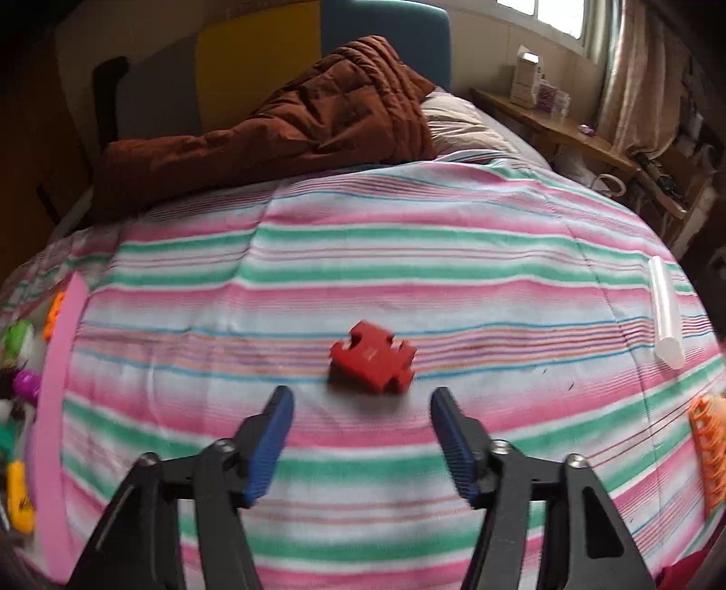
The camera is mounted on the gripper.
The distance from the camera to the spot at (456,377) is 15.5 cm.
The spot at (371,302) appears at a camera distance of 18.7 cm.
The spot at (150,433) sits 12.6 cm from the camera.
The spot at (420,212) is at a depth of 24.1 cm.
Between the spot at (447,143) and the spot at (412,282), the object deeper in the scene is the spot at (447,143).
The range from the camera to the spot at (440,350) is 16.6 cm.
